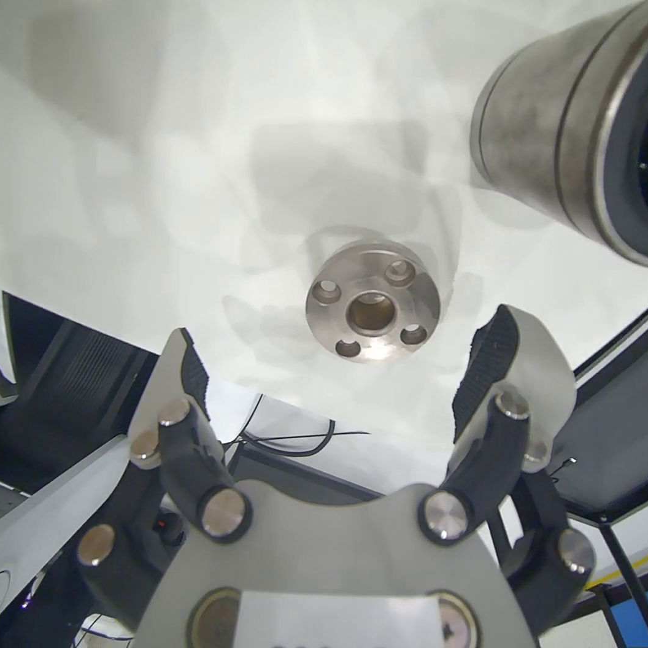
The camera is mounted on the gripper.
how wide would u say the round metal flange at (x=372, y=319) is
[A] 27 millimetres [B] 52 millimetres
[B]
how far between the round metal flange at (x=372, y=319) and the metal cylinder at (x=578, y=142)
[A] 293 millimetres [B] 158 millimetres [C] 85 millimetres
[C]
